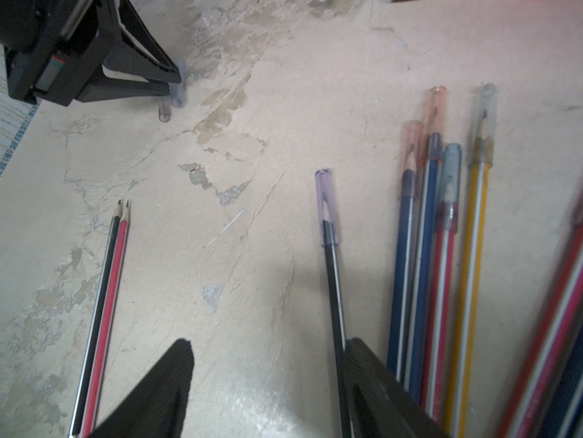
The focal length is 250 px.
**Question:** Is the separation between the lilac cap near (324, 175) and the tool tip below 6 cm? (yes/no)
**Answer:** No.

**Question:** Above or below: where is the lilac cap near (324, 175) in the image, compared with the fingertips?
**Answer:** Above.

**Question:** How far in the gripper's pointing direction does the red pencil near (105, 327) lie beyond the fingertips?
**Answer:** Around 7.2 cm.

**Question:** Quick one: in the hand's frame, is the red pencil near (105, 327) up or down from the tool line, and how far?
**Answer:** 6.9 cm down.

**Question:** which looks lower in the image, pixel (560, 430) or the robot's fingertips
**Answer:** Pixel (560, 430).

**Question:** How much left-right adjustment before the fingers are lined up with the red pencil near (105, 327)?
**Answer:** 12.7 cm left.

